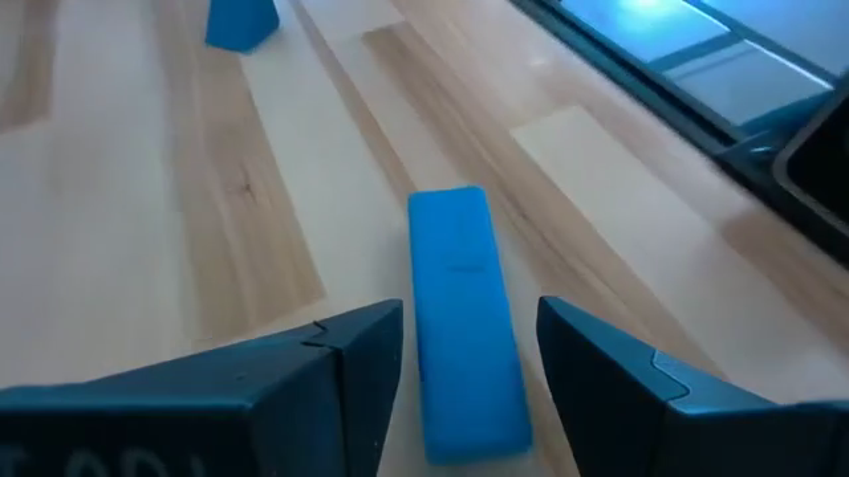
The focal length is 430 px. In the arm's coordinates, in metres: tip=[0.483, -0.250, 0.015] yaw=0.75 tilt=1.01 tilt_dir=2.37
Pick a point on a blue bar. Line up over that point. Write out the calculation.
Blue bar: pixel (462, 314)
Spot straight below the gripper: (468, 317)
Gap right in the image ≈ -0.002 m
Gap up in the image ≈ -0.004 m
Image right, in the arm's axes = (cos(yaw), sin(yaw)) = (cos(0.75), sin(0.75)) = (0.732, 0.682)
Image up, in the arm's axes = (-sin(yaw), cos(yaw)) = (-0.682, 0.732)
Move = gap right * image right + gap up * image up = -0.002 * (0.732, 0.682) + (-0.004) * (-0.682, 0.732) = (0.001, -0.004) m
Goal = tip + move = (0.483, -0.250) + (0.001, -0.004) = (0.484, -0.254) m
Distance to move = sqrt(0.001^2 + (-0.004)^2) = 0.004 m
Lined up before the move (within 0.02 m)? 0.004 < 0.02, so yes
